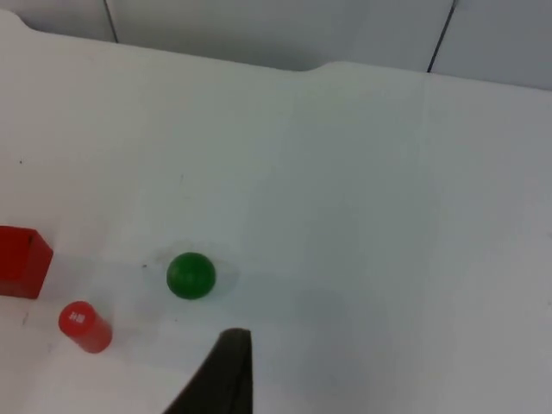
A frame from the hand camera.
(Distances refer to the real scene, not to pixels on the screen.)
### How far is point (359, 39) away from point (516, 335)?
~371 millimetres

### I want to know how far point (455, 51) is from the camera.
~620 millimetres

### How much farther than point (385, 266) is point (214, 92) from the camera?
~107 millimetres

